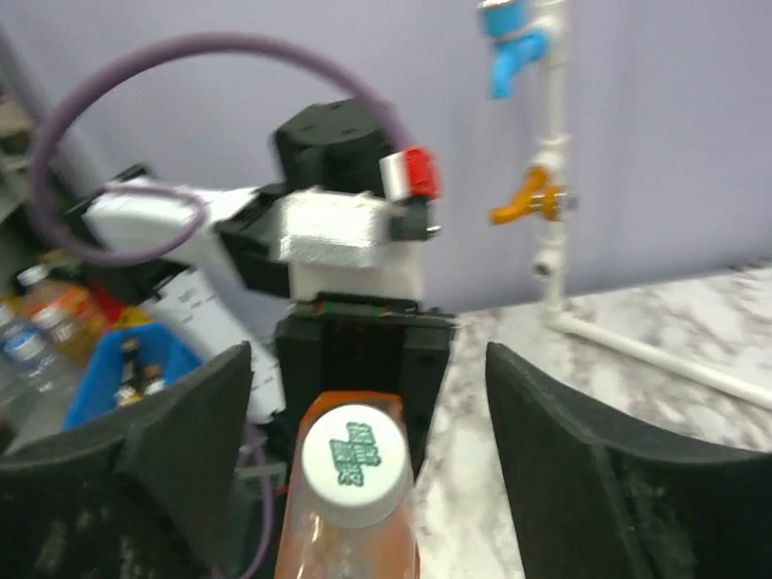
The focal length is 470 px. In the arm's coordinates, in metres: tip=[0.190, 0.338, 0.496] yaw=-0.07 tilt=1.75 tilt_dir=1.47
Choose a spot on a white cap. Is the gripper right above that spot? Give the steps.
White cap: pixel (355, 463)
Going straight down, the gripper lands: below the image
Error right in the image ≈ -0.005 m
Error up in the image ≈ -0.033 m (measured in the arm's xy plane; from this camera angle, the point appears above the landing spot)
Image right, in the arm's axes = (cos(yaw), sin(yaw)) = (cos(-0.07), sin(-0.07)) = (0.998, -0.070)
Image up, in the arm's axes = (-sin(yaw), cos(yaw)) = (0.070, 0.998)
Move = error right × image right + error up × image up = -0.005 × (0.998, -0.070) + (-0.033) × (0.070, 0.998) = (-0.007, -0.033) m
Goal = tip + move = (0.190, 0.338) + (-0.007, -0.033) = (0.183, 0.305) m
Distance to move = √((-0.007)² + (-0.033)²) = 0.034 m
Lined up (within 0.02 m)? 0.034 ≥ 0.02, so no
